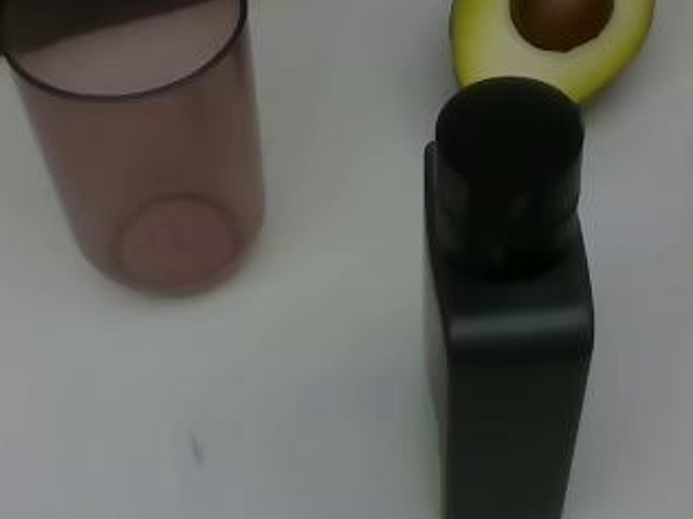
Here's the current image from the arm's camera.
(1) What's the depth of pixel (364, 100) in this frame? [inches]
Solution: about 19.3 in
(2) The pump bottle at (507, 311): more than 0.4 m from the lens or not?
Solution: no
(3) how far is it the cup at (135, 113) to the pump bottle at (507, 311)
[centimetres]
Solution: about 11.6 cm
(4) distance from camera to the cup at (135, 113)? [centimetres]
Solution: about 34.8 cm
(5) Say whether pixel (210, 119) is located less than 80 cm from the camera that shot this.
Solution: yes
